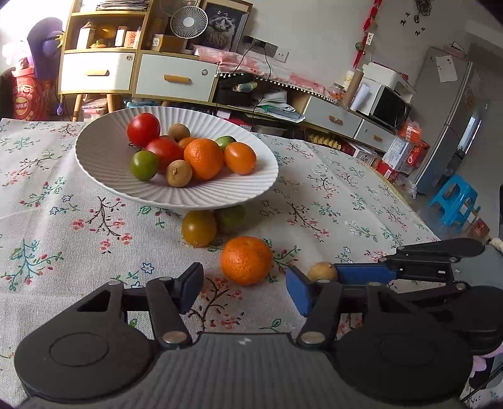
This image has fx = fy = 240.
Prompt: If this photo were printed on thin paper and viewed from the printed side, on which side would the floral cloth @ (x=69, y=236) be: left or right? Format: JSON
Response: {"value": "left"}

Prompt: If the camera wanted to lean toward the white ribbed bowl @ (x=103, y=152), which way would it lean, right or left? Format: JSON
Response: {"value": "left"}

